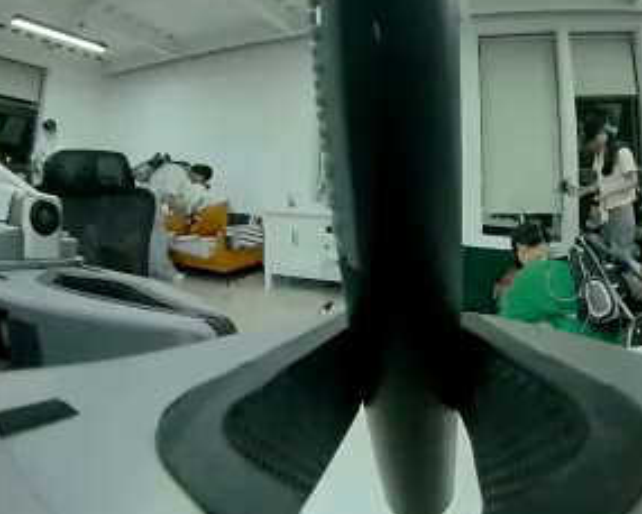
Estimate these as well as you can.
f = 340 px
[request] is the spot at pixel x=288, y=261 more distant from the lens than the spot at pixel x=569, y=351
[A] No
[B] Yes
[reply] B
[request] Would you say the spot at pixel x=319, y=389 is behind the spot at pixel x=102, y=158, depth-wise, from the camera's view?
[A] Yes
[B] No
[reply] B
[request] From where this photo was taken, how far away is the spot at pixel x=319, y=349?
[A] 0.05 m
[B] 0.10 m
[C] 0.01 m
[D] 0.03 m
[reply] B
